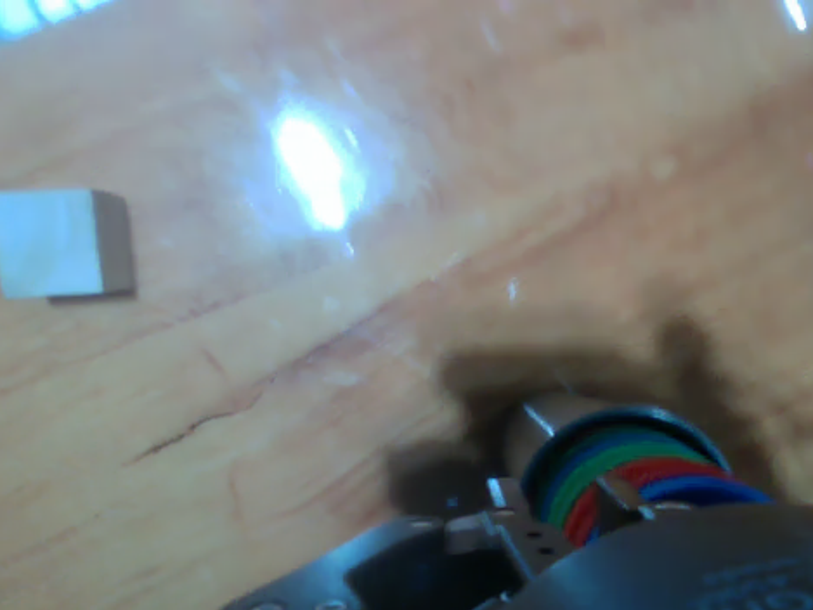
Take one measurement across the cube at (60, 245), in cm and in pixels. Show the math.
Physical size ≈ 4.9 cm
Edges: (58, 190), (62, 296)
Size in the image = √((62 − 58)² + (296 − 190)²) = 106 px
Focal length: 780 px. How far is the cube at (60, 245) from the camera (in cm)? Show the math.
Depth = focal length × physical size / size in the image = 780 × 4.9 / 106 = 36.1 cm
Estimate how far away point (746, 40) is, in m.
0.431
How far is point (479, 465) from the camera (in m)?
0.441
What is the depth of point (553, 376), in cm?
44.0
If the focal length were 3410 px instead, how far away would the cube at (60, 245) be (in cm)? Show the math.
Depth = focal length × physical size / size in the image = 3410 × 4.9 / 106 = 157.6 cm
